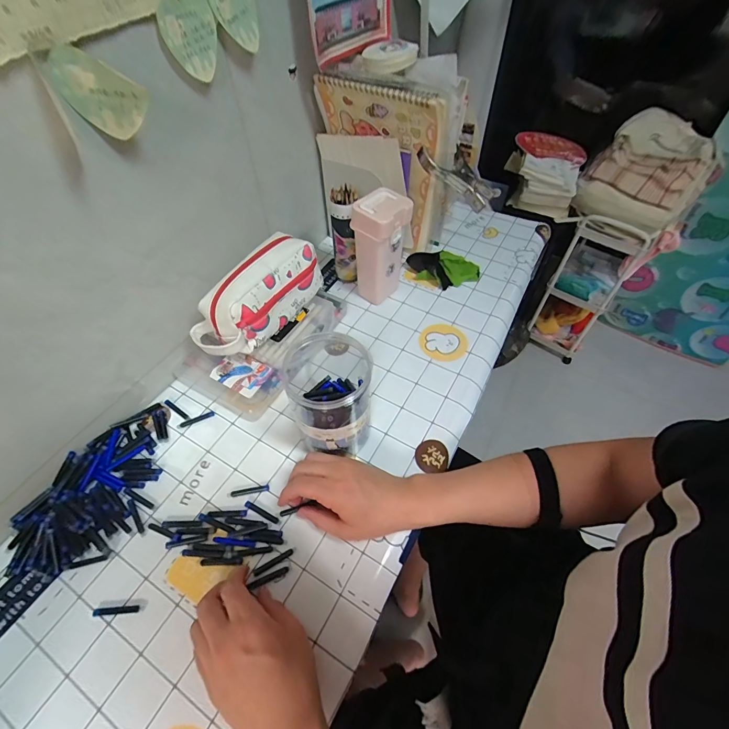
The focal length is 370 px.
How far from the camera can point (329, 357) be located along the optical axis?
59.9 cm

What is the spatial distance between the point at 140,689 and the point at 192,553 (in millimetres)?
120

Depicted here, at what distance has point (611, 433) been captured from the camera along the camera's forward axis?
4.754ft

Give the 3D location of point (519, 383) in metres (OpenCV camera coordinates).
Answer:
(0.647, 0.080, 1.532)

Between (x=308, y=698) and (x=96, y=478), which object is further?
(x=96, y=478)

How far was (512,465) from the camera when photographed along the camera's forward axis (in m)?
0.43

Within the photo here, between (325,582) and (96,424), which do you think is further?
(96,424)

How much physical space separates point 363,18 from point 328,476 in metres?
0.69

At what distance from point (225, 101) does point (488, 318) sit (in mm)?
505

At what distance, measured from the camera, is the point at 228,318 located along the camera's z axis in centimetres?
48.0

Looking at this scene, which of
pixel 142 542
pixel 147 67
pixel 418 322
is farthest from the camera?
pixel 418 322

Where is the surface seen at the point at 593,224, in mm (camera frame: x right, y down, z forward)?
(734, -448, 1181)

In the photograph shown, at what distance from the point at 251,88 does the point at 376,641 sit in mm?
1142

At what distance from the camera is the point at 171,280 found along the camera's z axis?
1.652ft

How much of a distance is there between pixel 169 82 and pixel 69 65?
0.10m

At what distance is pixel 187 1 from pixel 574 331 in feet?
5.44

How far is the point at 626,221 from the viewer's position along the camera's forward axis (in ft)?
3.70

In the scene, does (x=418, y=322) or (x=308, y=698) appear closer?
(x=308, y=698)

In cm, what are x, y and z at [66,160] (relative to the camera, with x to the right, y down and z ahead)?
(-27.6, -18.9, 34.1)

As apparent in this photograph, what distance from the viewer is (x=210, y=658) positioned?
32.2 cm

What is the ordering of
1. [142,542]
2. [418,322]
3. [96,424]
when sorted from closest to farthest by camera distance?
[142,542]
[96,424]
[418,322]

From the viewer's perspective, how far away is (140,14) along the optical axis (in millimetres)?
344

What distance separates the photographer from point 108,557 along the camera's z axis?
42.4 cm
